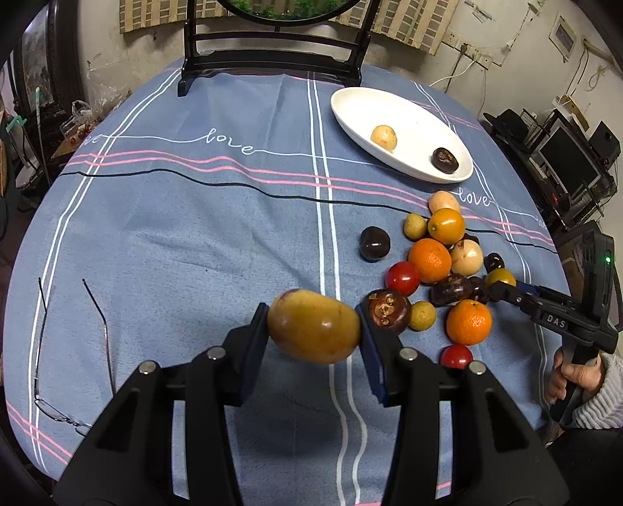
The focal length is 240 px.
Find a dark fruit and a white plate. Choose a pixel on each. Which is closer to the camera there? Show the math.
Dark fruit: at (375, 243), depth ≈ 21.0 cm
White plate: at (360, 109), depth ≈ 36.0 cm
Depths: 21.0 < 36.0
Closer: dark fruit
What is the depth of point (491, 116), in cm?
89.8
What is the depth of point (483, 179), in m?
0.345
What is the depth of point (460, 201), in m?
0.305
